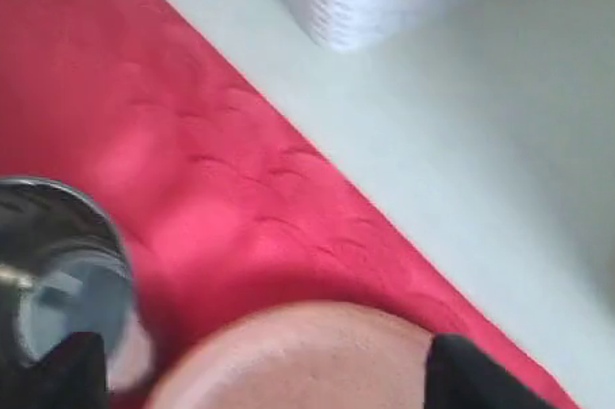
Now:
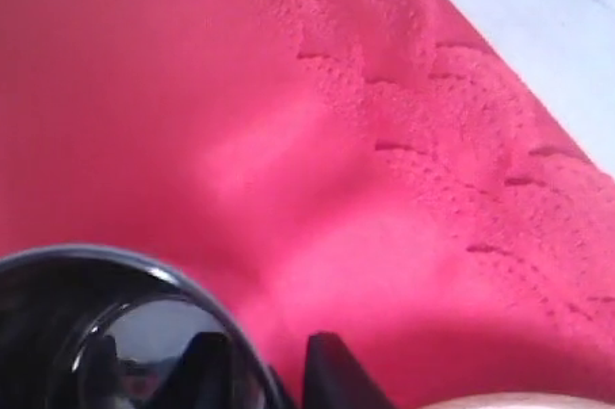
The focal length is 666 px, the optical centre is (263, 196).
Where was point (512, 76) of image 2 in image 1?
[268, 103]
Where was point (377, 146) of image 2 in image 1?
[192, 158]
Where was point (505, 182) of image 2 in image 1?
[269, 172]
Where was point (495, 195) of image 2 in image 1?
[265, 182]
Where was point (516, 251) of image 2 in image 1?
[283, 217]
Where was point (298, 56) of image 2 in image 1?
[127, 104]
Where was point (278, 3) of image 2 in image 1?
[109, 69]
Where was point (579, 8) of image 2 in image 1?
[312, 52]
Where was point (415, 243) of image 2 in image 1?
[219, 221]
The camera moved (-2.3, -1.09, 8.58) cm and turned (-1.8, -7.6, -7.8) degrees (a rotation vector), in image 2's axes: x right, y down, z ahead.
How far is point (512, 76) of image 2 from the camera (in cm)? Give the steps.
Match in image 1: (268, 103)
Lens distortion: small
Without the rotation = (268, 103) rotated by (1.8, 7.6, 7.8) degrees = (371, 88)
Shift in x = 371 - 512 = -141 px
Pixels from centre = 371 - 263 = 108 px
Depth = (focal length * move right - pixels from centre * move ahead) / shift = (666 * (-2.3) - 108 * 8.58) / (-141) = (-1531.8 - 926.64) / (-141) = -2458.44 / (-141) = 17.4 cm
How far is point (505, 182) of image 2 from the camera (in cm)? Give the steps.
Match in image 1: (269, 172)
Lens distortion: small
Without the rotation = (269, 172) rotated by (1.8, 7.6, 7.8) degrees = (362, 158)
Shift in x = 362 - 505 = -143 px
Pixels from centre = 362 - 263 = 99 px
Depth = (focal length * move right - pixels from centre * move ahead) / shift = (666 * (-2.3) - 99 * 8.58) / (-143) = (-1531.8 - 849.42) / (-143) = -2381.22 / (-143) = 16.7 cm
